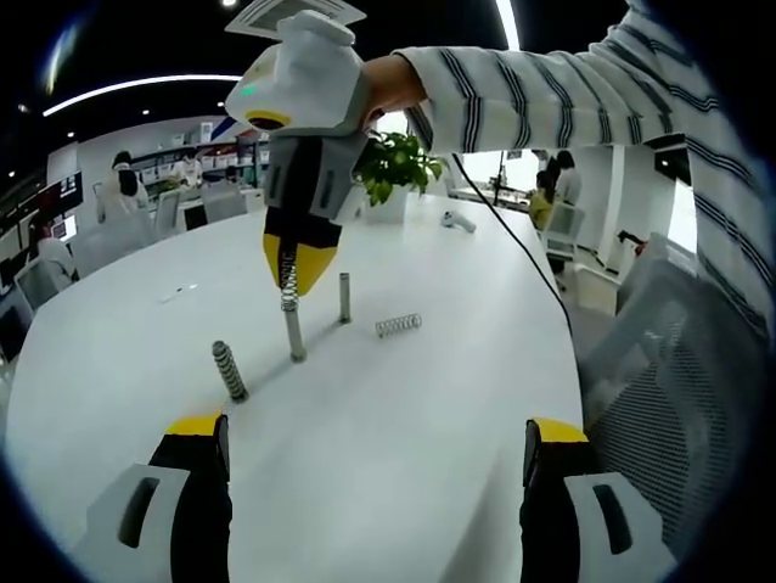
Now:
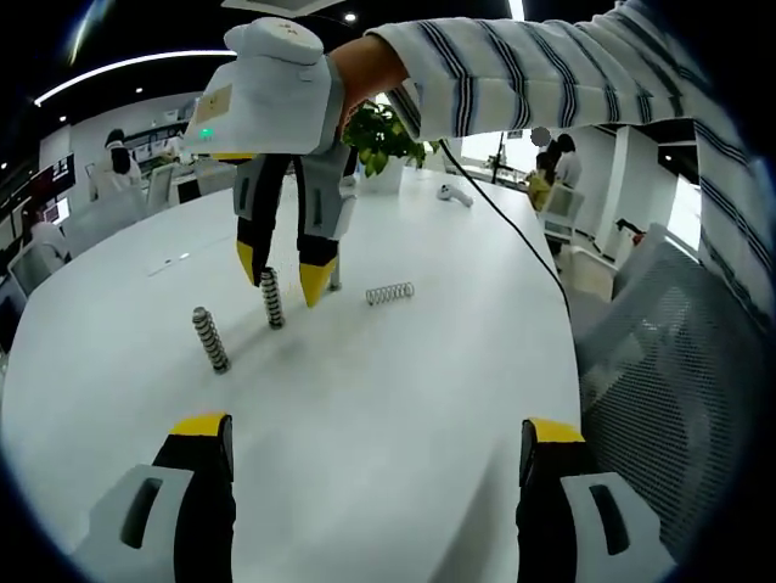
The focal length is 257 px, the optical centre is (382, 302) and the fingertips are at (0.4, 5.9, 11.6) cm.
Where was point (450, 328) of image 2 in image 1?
[456, 354]
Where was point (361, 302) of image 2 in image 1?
[372, 334]
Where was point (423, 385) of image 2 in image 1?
[431, 408]
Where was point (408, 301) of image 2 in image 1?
[415, 331]
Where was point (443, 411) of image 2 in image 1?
[449, 430]
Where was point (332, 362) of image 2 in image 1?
[344, 389]
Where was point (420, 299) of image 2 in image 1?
[428, 328]
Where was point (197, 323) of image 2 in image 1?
[217, 355]
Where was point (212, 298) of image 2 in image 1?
[229, 331]
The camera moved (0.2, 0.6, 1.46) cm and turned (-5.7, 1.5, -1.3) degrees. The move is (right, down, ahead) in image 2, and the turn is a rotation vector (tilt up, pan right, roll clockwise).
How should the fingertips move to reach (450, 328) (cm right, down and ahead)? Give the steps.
Match in image 1: (456, 354)
Lens distortion: small
Without the rotation = (456, 354) rotated by (5.7, -1.5, 1.3) degrees = (447, 329)
Shift in x = 447 - 450 = -3 px, too small to triangulate
Depth ≈ 24.7 cm
Right of the camera ≈ 6.8 cm
Down from the camera ≈ 2.5 cm
Offset = (right, down, depth) - fingertips = (6.8, 2.5, 24.7) - (0.4, 5.9, 11.6) = (6.4, -3.4, 13.1) cm
If I closed now, would that point be between the fingertips? no
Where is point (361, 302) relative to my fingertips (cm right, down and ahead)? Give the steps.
Match in image 1: (372, 334)
Lens distortion: small
Without the rotation = (372, 334) rotated by (5.7, -1.5, 1.3) degrees = (365, 308)
Shift in y = 308 - 302 = 6 px, too small to triangulate
Depth ≈ 27.2 cm
Right of the camera = (x - centre x) × depth / focal length = (361 - 382) × 27.2 / 257 = -2.2 cm
Down from the camera = (y - centre y) × depth / focal length = (302 - 302) × 27.2 / 257 = 0.0 cm
Offset = (right, down, depth) - fingertips = (-2.2, 0.0, 27.2) - (0.4, 5.9, 11.6) = (-2.6, -5.9, 15.6) cm
If I closed now, would that point be between the fingertips? no
